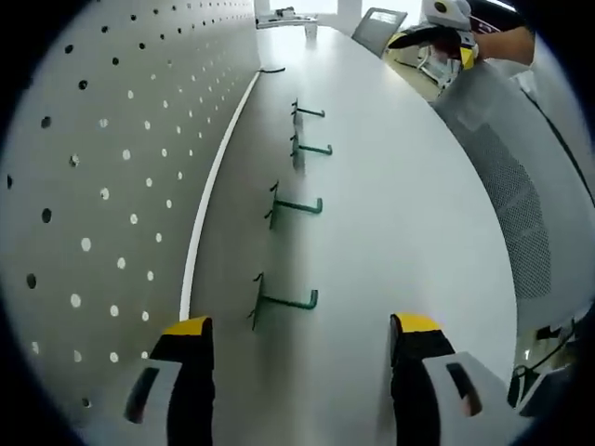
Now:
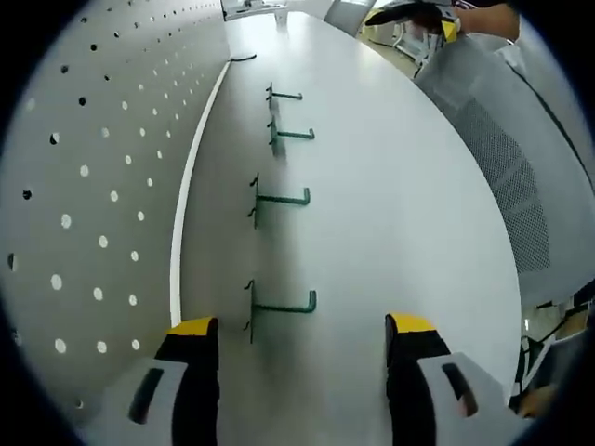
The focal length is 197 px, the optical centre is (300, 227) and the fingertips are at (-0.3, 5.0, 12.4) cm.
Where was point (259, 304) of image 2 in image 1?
[265, 295]
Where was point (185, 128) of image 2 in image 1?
[215, 132]
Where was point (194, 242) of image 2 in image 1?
[212, 235]
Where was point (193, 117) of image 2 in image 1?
[222, 123]
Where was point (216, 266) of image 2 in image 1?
[230, 258]
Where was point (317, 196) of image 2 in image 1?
[329, 206]
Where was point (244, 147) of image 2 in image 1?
[268, 154]
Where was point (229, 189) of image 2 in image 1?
[250, 191]
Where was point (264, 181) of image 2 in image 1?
[283, 188]
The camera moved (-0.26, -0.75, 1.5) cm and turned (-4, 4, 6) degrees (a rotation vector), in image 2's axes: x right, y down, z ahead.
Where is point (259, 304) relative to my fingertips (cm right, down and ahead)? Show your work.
In image 1: (265, 295)
Lens distortion: small
Without the rotation = (265, 295) rotated by (4, -4, -6) degrees = (258, 285)
Shift in y = 285 - 304 = -19 px
Pixels from centre = 285 - 227 = 58 px
Depth = (focal length * move down - pixels from centre * move ahead) / shift = (197 * (-0.75) - 58 * 1.5) / (-19) = (-147.75 - 87) / (-19) = -234.75 / (-19) = 12.4 cm
Right of the camera ~ -2.8 cm
Down from the camera ~ 5.2 cm
Offset = (right, down, depth) - fingertips = (-2.8, 5.2, 12.4) - (-0.3, 5.0, 12.4) = (-2.5, 0.2, 0.0) cm
Between the fingers? maybe
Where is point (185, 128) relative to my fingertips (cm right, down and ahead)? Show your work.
In image 1: (215, 132)
Lens distortion: too large to triangulate
Depth by eye ~ 15.2 cm
Right of the camera ~ -11.3 cm
Down from the camera ~ -9.7 cm
Offset = (right, down, depth) - fingertips = (-11.3, -9.7, 15.2) - (-0.3, 5.0, 12.4) = (-11.0, -14.7, 2.8) cm
Between the fingers? no
